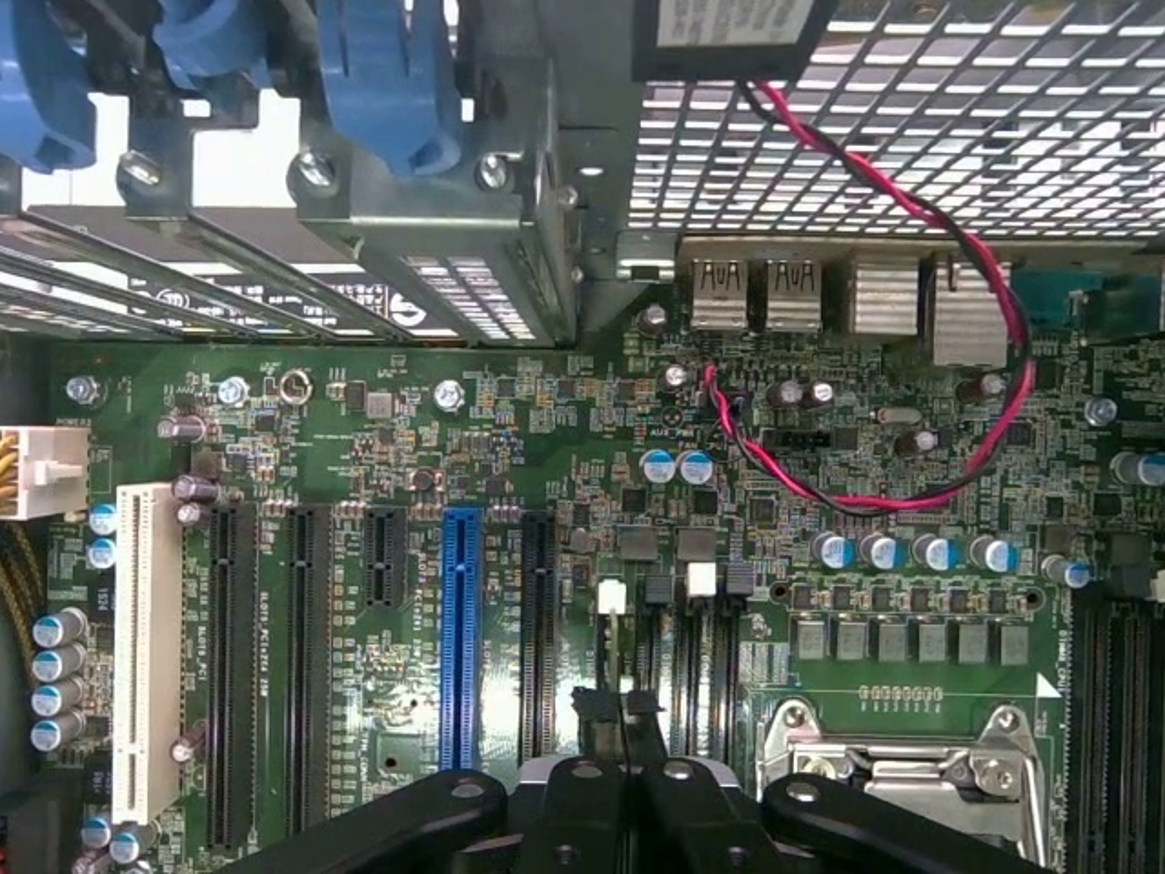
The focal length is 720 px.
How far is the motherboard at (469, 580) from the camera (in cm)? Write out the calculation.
Actual size ≈ 27.1 cm
Opposite edges: (50, 581), (1080, 579)
Size in the image = √((1080 - 50)² + (581 - 579)²) = 1030 px
Depth = focal length × actual size / size in the image = 720 × 27.1 / 1030 = 18.9 cm
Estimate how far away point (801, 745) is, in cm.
18.4
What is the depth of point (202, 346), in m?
0.192
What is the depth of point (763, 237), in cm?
15.3
